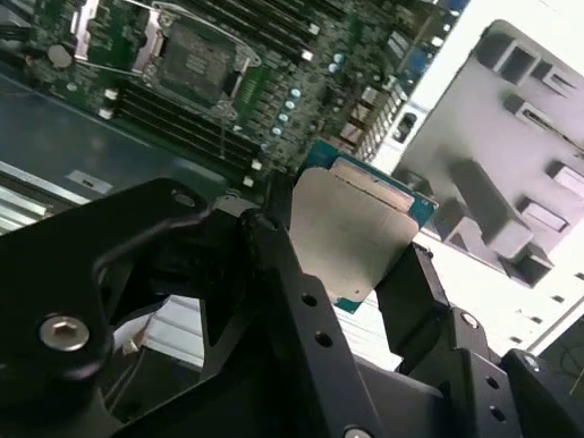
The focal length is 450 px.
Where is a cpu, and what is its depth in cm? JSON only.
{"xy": [352, 225], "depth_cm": 14.8}
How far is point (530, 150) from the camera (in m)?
0.458
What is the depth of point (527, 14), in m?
0.396
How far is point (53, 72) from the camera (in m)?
0.419
